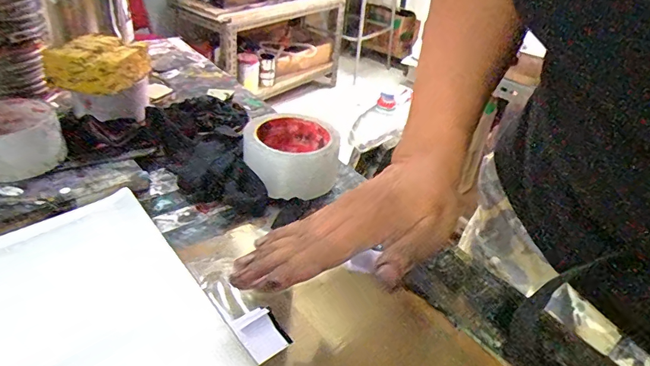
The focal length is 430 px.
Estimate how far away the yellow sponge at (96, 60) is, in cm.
45.1
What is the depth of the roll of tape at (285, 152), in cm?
45.4
